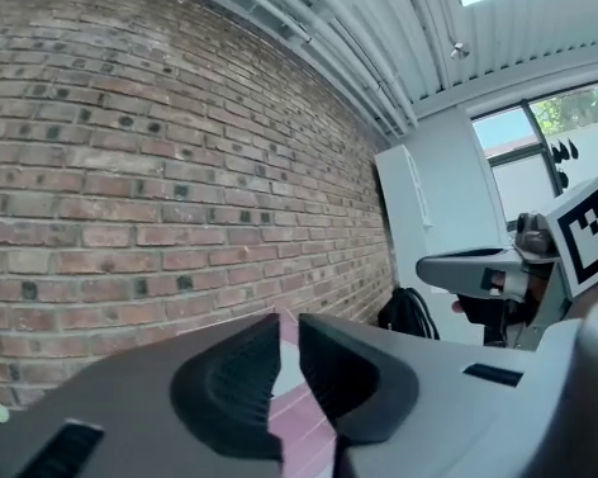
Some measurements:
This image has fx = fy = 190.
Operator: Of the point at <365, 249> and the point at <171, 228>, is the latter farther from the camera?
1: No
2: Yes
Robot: 1
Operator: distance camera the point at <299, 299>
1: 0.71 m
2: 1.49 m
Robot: 1
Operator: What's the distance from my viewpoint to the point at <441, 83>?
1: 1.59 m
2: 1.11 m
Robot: 1
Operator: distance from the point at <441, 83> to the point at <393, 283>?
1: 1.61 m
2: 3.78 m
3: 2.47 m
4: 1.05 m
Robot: 3
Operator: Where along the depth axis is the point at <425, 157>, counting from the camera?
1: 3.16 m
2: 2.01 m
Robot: 2
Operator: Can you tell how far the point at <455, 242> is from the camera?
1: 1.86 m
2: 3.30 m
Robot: 1
